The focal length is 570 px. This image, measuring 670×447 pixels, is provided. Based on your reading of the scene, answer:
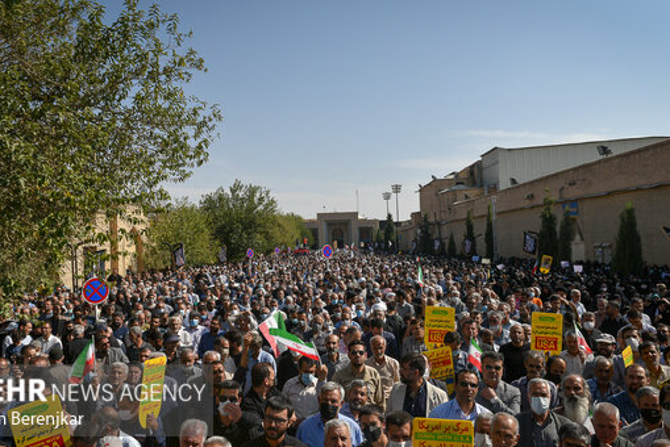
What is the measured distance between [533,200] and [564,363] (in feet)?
119

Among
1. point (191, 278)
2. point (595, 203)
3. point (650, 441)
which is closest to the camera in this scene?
point (650, 441)

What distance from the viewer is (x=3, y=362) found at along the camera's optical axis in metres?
6.87

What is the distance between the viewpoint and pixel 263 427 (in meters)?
4.75

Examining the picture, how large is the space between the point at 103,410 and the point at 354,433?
6.69 ft

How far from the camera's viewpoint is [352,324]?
31.8 ft

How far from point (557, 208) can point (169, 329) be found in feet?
105

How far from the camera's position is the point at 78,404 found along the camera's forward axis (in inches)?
247

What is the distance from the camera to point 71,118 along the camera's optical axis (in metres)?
8.76

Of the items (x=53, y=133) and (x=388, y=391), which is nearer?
(x=388, y=391)

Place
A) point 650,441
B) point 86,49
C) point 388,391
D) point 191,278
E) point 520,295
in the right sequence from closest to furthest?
1. point 650,441
2. point 388,391
3. point 86,49
4. point 520,295
5. point 191,278

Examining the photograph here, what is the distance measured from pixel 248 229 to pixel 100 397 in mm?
43286

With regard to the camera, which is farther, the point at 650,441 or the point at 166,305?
the point at 166,305

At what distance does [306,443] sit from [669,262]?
2480 cm

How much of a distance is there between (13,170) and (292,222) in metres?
71.9

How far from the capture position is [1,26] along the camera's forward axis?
9.17 metres

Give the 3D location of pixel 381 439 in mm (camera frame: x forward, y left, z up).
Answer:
(4396, -359, -1688)

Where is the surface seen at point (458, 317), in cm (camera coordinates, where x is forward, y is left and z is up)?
(1014, -221, -168)

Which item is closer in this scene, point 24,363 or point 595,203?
point 24,363

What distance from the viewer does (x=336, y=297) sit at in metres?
14.2

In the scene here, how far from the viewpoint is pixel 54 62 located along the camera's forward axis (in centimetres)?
926

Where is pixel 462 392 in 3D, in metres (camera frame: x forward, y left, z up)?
(4.95, -1.12, -1.48)

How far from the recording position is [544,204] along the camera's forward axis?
123ft
